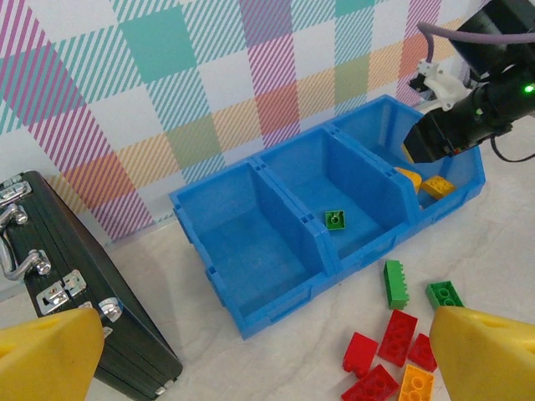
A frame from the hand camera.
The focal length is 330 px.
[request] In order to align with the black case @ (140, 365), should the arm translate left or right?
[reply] left
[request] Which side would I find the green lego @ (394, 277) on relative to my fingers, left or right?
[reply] right
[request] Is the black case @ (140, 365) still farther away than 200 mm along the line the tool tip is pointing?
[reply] no
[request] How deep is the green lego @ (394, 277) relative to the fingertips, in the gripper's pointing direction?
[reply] approximately 30.2 cm
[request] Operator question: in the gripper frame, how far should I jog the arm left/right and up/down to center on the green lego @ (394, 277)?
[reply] 18.8 cm to the right, then 22.9 cm down
